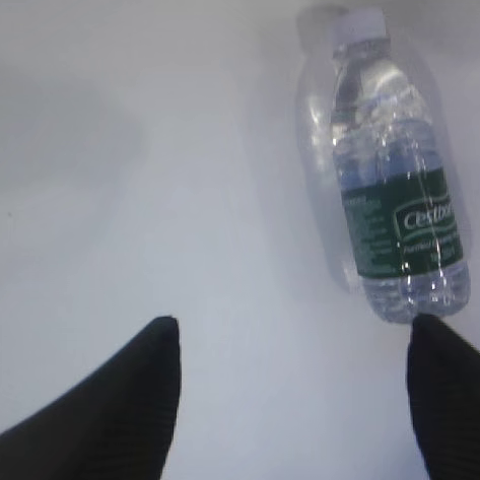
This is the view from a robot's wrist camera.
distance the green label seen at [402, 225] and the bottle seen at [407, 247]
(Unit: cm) 1.2 centimetres.
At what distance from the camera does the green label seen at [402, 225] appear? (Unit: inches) 10.3 inches.
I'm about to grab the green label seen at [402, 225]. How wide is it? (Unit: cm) 5.7 centimetres.
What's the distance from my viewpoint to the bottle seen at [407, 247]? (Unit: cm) 26.4 centimetres.
